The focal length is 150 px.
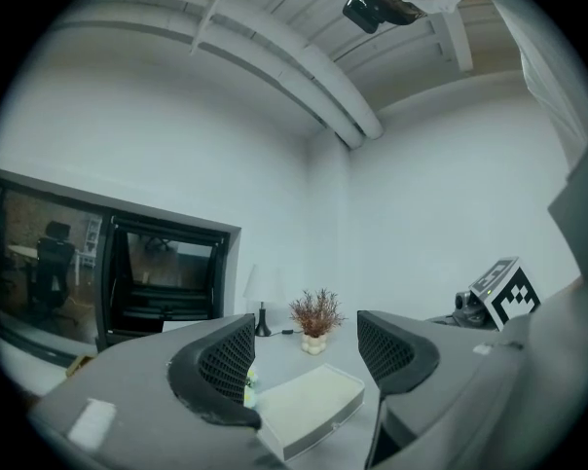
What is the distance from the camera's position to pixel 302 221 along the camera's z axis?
4.339 ft

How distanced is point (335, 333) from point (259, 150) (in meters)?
1.429

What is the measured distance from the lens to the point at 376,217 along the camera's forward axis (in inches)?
41.47

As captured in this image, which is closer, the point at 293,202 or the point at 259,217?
the point at 259,217

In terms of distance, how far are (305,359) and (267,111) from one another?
73.73 inches

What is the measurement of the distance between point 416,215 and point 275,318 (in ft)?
3.937

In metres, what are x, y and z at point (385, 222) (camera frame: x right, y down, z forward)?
(0.694, -0.097, 0.989)

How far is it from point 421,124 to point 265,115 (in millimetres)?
1423

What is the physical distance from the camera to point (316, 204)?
1.287 meters

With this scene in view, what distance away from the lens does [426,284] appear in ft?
2.318

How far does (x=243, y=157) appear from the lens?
40.73 inches

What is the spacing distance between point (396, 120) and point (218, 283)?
210.3 cm

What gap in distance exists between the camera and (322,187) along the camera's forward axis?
127.1 centimetres

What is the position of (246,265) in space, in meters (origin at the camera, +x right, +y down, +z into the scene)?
(-0.318, 0.203, 0.956)

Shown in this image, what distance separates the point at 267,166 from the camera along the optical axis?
1159 mm

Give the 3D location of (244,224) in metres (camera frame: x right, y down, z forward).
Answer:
(-0.340, -0.074, 0.990)

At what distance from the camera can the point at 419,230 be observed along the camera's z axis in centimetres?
80.1

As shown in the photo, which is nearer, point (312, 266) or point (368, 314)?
point (368, 314)

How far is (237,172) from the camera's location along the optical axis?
98.8 centimetres

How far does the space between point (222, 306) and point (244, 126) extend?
1.471 m

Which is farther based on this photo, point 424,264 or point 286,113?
point 286,113

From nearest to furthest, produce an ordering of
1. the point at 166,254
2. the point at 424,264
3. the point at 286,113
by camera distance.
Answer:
the point at 424,264
the point at 166,254
the point at 286,113

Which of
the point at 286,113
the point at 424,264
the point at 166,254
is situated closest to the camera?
the point at 424,264
